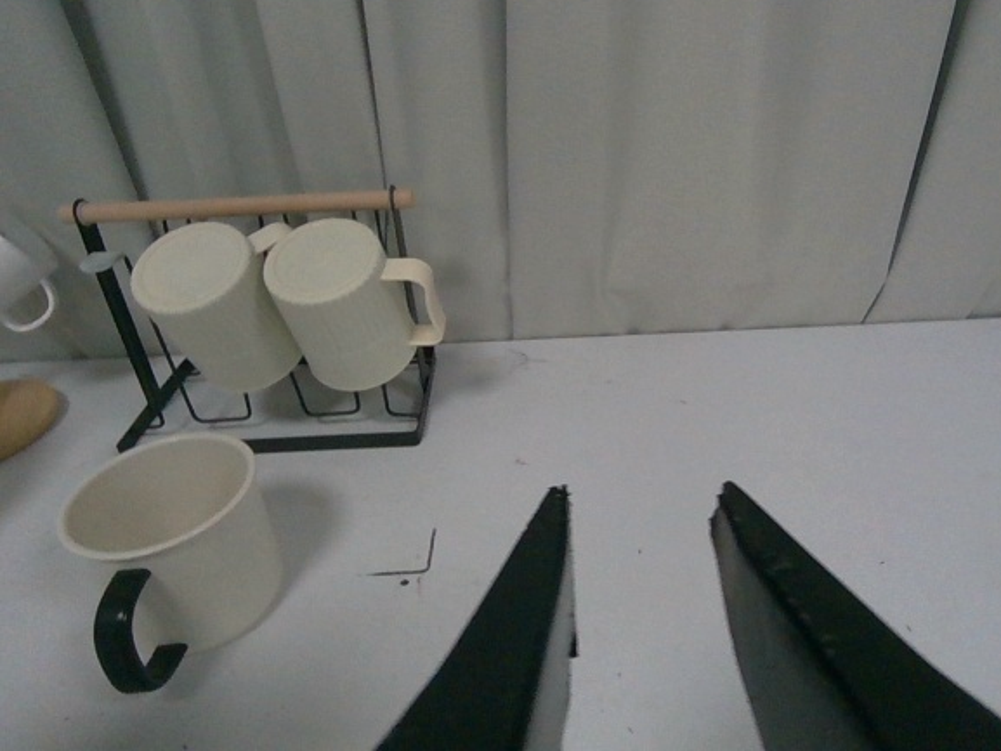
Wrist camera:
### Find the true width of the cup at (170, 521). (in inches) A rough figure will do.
About 3 inches.

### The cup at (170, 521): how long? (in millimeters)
About 118 millimeters.

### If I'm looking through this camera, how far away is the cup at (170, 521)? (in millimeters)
About 410 millimeters.

